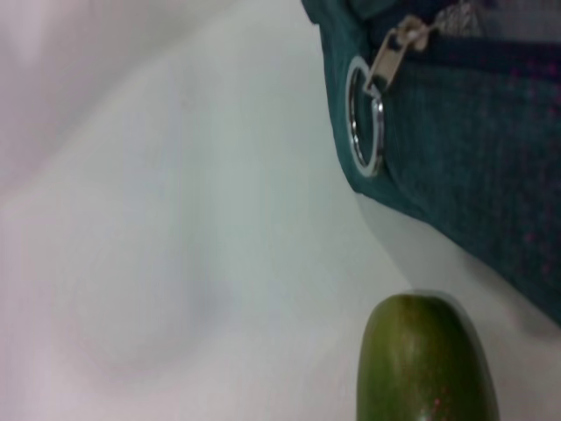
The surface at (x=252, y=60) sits 0.235 m from the camera.
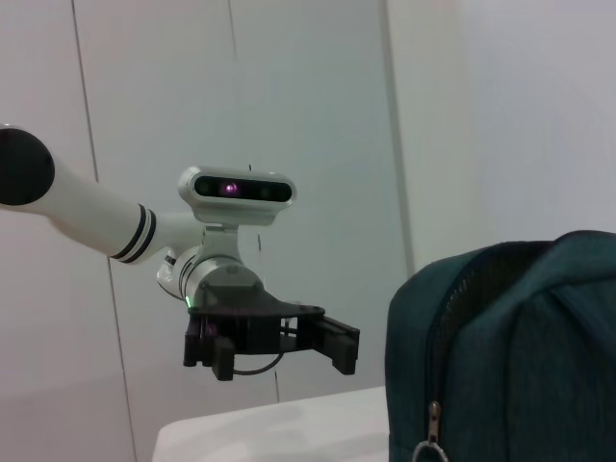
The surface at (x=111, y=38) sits 1.466 m from the camera.
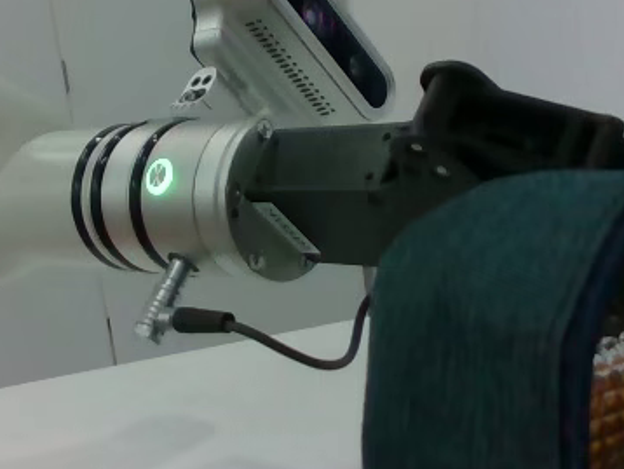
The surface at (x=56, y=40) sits 1.395 m from the camera.
